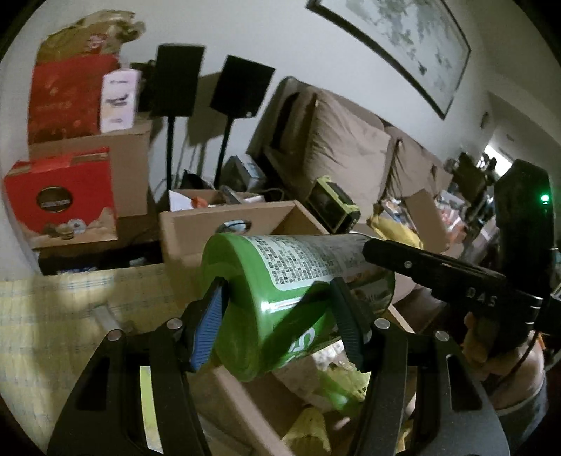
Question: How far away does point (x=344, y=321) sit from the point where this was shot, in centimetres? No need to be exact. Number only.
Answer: 9

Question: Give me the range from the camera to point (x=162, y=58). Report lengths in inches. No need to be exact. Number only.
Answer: 15

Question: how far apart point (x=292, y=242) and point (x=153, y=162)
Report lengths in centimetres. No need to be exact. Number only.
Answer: 95

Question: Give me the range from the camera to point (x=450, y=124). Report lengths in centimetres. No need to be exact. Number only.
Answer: 153

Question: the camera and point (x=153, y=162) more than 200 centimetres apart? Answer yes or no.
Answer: No

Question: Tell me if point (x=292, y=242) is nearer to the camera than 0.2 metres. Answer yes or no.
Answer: Yes

